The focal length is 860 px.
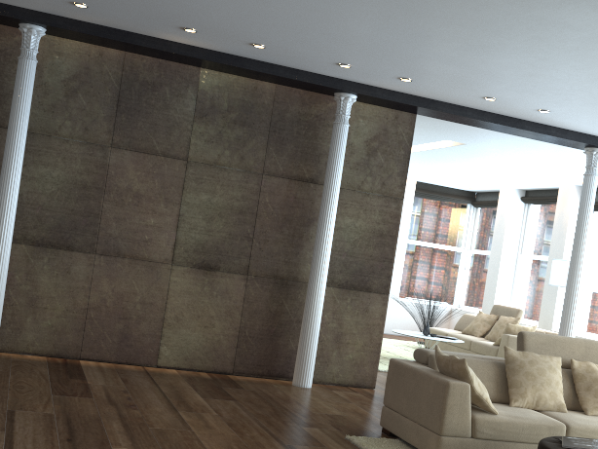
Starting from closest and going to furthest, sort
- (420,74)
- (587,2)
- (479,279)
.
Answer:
(587,2) < (420,74) < (479,279)

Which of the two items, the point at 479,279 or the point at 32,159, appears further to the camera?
the point at 479,279

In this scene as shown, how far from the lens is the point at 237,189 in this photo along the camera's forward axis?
8464 millimetres

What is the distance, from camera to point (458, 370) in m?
5.90

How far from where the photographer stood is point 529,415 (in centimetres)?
612

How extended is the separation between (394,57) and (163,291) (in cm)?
310

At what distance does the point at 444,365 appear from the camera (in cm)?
604

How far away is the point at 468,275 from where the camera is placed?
1697 cm

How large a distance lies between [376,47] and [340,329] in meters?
3.14

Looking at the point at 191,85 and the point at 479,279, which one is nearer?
the point at 191,85

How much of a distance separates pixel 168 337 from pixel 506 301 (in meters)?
8.66

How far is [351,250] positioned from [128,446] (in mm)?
4156

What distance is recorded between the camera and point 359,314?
29.1 feet

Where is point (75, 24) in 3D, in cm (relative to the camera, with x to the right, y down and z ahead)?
(-193, -172, 757)

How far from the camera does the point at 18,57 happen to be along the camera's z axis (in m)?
7.60

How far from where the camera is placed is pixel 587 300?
13.3m

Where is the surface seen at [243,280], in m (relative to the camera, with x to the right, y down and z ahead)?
(-0.54, 0.56, 8.50)

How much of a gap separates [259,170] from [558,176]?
6142 mm

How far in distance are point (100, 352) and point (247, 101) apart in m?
2.78

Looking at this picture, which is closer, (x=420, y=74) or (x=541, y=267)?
(x=420, y=74)

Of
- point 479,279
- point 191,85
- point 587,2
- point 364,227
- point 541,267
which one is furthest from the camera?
point 479,279

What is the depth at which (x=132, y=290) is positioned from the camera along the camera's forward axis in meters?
8.17

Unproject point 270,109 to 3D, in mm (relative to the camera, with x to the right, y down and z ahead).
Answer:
(-281, -1125, 8547)
